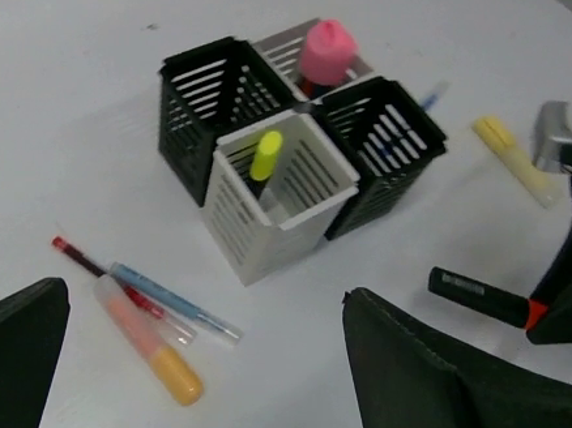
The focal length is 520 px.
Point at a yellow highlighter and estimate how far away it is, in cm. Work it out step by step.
Pixel: (489, 128)
Edge pixels: (480, 118), (554, 202)
Span in pixels = sqrt((554 - 480)^2 + (202 - 118)^2) = 112 px
Physical span: about 11.6 cm
Distance = focal length * physical span / span in pixels = 520 * 11.6 / 112 = 53.9 cm
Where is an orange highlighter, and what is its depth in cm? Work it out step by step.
Pixel: (169, 367)
Edge pixels: (98, 278), (195, 399)
Span in pixels = sqrt((195 - 98)^2 + (399 - 278)^2) = 155 px
Physical span: about 12.0 cm
Distance = focal length * physical span / span in pixels = 520 * 12.0 / 155 = 40.3 cm
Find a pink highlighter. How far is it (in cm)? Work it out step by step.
Pixel: (329, 50)
Edge pixels: (301, 49), (347, 70)
Span in pixels = sqrt((347 - 301)^2 + (70 - 49)^2) = 51 px
Physical span: about 4.0 cm
Distance = focal length * physical span / span in pixels = 520 * 4.0 / 51 = 40.8 cm
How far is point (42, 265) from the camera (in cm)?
41.9
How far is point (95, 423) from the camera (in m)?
0.37
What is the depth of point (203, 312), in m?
0.41
